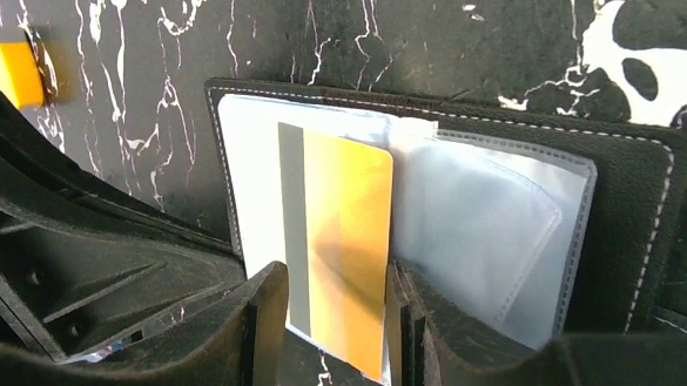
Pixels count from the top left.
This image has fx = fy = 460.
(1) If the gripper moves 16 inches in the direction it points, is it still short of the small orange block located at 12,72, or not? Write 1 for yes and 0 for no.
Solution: 0
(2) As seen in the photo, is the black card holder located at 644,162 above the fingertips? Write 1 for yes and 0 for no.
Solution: 1.
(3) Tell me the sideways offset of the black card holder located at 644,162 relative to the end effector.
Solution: My estimate is 6.9 centimetres right.
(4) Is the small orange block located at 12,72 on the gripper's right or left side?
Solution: Left, no doubt.
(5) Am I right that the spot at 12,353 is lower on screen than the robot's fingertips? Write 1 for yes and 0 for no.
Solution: 1.
